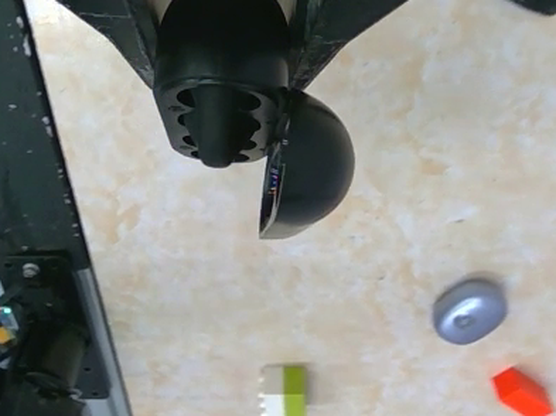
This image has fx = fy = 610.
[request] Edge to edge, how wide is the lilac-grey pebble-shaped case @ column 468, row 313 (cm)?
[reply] 6.2 cm
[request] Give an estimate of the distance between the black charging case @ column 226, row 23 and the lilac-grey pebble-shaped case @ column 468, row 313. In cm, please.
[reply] 47.0 cm
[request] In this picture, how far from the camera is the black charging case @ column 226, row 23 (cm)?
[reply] 10.0 cm
